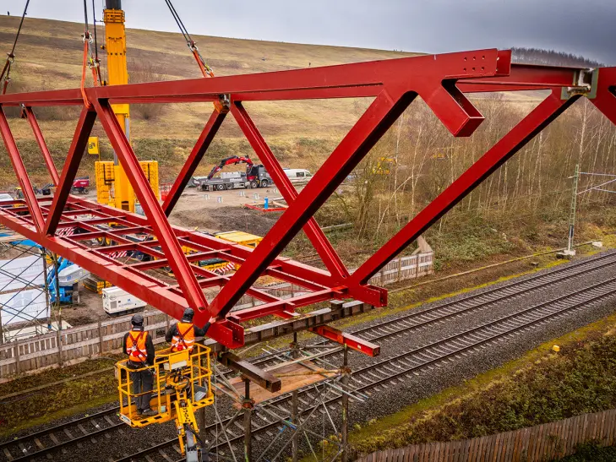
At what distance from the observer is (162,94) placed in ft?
25.9

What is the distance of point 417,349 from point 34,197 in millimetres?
12199

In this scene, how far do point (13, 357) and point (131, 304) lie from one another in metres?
5.24

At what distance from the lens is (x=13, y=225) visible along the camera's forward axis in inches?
545

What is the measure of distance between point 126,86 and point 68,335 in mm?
11196

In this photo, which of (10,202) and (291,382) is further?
(10,202)

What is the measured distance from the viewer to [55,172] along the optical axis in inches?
540

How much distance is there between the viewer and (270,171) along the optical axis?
9.22 m

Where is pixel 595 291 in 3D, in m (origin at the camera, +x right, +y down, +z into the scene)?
(12.76, 2.70, 24.61)

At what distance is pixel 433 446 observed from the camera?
11498mm

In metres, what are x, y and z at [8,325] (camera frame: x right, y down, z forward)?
(-10.66, 3.36, 19.78)

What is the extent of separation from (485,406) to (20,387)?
12.9m

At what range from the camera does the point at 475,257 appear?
29466 millimetres

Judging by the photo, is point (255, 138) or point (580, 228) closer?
point (255, 138)

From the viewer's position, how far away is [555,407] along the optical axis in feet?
49.9

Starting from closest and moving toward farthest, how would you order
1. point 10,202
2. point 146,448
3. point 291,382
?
point 291,382 < point 146,448 < point 10,202

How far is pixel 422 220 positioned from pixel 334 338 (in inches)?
169

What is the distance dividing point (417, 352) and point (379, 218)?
15.3m

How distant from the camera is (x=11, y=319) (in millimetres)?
18977

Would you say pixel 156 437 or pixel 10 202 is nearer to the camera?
pixel 156 437

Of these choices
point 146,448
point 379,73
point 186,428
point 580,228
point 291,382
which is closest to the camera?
point 379,73

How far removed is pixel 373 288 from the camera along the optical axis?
861 centimetres

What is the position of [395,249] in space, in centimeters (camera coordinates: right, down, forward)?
(110, 23, 702)
